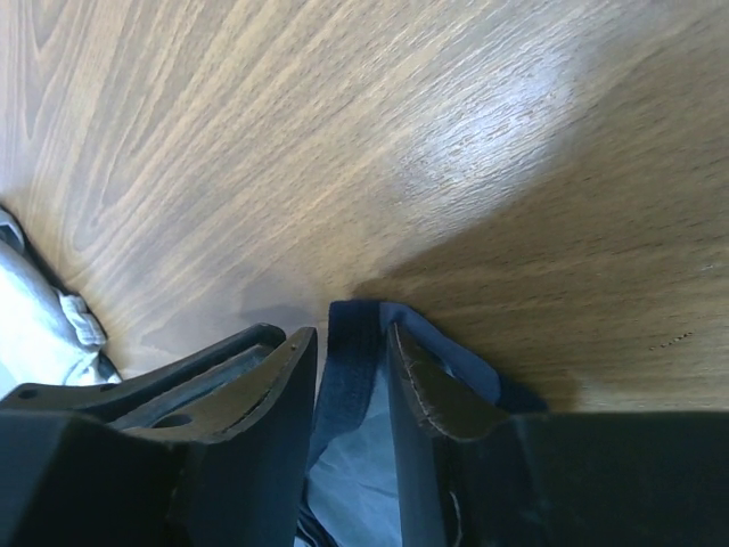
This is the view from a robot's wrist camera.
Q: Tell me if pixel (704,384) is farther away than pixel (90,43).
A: no
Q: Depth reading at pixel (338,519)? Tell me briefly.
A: 26.8 centimetres or so.
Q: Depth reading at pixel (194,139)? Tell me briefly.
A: That's 18.0 centimetres.
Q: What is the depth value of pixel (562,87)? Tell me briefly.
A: It's about 8.9 centimetres away.
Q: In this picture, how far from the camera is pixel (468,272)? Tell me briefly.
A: Maybe 12.7 centimetres.
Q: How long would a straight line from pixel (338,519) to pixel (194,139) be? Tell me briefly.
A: approx 22.5 centimetres
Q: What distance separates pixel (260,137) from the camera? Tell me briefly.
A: That's 15.5 centimetres.
